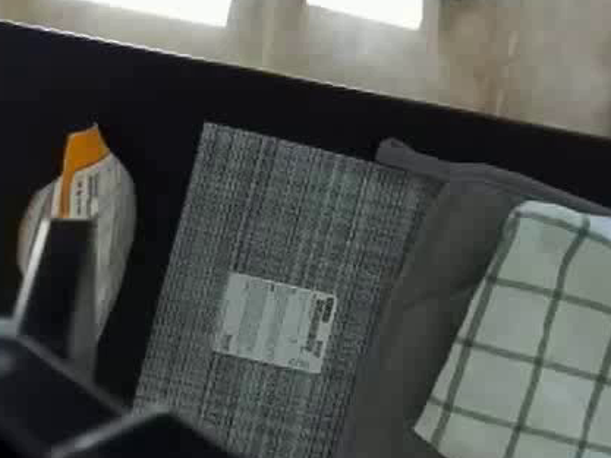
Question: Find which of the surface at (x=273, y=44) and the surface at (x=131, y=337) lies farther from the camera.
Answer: surface at (x=273, y=44)

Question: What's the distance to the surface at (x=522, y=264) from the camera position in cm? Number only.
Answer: 57.4

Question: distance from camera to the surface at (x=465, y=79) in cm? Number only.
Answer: 149.4

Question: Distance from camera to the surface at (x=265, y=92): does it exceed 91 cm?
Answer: no

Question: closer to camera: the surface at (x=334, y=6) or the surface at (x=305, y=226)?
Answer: surface at (x=305, y=226)

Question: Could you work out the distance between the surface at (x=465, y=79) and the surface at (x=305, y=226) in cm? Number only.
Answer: 95.9

